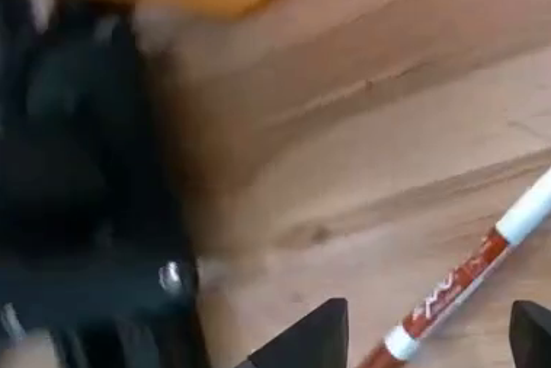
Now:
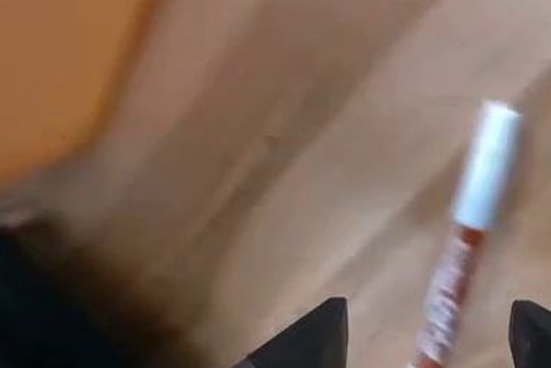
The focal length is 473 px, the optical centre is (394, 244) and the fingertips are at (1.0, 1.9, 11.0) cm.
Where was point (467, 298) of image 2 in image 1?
[469, 285]
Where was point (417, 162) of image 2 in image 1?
[462, 157]
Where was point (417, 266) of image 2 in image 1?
[421, 234]
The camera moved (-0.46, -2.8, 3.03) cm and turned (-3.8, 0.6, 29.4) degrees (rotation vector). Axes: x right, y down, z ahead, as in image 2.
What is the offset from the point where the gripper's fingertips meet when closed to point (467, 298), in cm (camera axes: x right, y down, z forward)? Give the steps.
In image 1: (469, 285)
Lens distortion: small
Corrected for the turn = (469, 285) rotated by (3.8, -0.6, -29.4) degrees = (467, 214)
Disparity in y = 214 - 298 = -84 px
Pixels from centre = 214 - 244 = -30 px
Depth = (focal length · move down - pixels from centre · move ahead) / disparity = (473 · (-2.8) - (-30) · 3.03) / (-84) = (-1324.4 - (-90.9)) / (-84) = -1233.5 / (-84) = 14.7 cm
Right of the camera = (x - centre x) · depth / focal length = (467 - 394) · 14.7 / 473 = 2.3 cm
Down from the camera = (y - centre y) · depth / focal length = (298 - 244) · 14.7 / 473 = 1.7 cm
Offset = (right, down, depth) - fingertips = (2.3, 1.7, 14.7) - (1.0, 1.9, 11.0) = (1.3, -0.2, 3.7) cm
Would the fingertips close on that exact spot? no
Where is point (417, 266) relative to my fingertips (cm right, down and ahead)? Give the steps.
In image 1: (421, 234)
Lens distortion: small
Corrected for the turn = (421, 234) rotated by (3.8, -0.6, -29.4) degrees = (400, 193)
Disparity in y = 193 - 266 = -73 px
Pixels from centre = 193 - 244 = -51 px
Depth = (focal length · move down - pixels from centre · move ahead) / disparity = (473 · (-2.8) - (-51) · 3.03) / (-73) = (-1324.4 - (-154.53)) / (-73) = -1169.87 / (-73) = 16.0 cm
Right of the camera = (x - centre x) · depth / focal length = (417 - 394) · 16.0 / 473 = 0.8 cm
Down from the camera = (y - centre y) · depth / focal length = (266 - 244) · 16.0 / 473 = 0.7 cm
Offset = (right, down, depth) - fingertips = (0.8, 0.7, 16.0) - (1.0, 1.9, 11.0) = (-0.2, -1.2, 5.0) cm
Would the fingertips close on that exact spot? no
